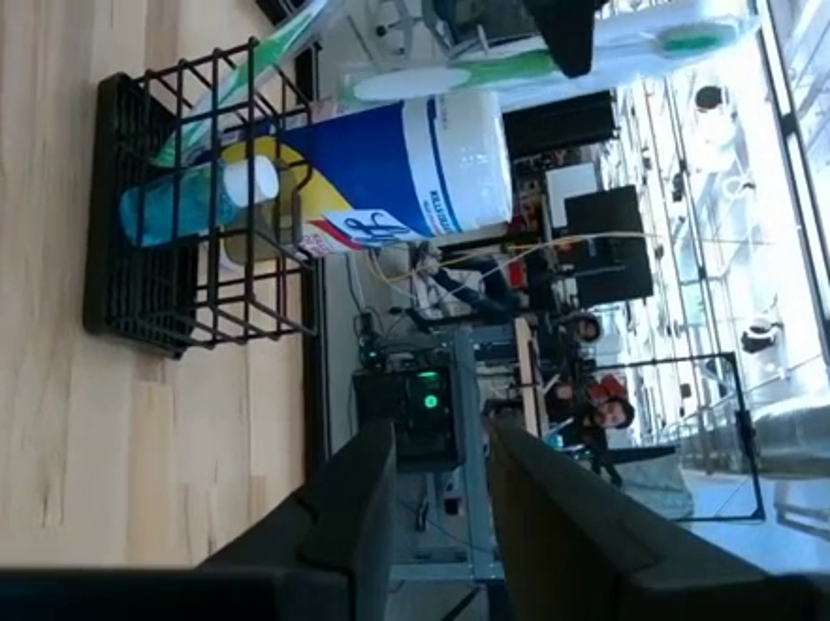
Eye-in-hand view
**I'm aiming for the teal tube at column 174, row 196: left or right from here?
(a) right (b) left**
b

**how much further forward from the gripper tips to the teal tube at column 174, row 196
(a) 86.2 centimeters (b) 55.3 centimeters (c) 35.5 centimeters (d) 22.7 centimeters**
d

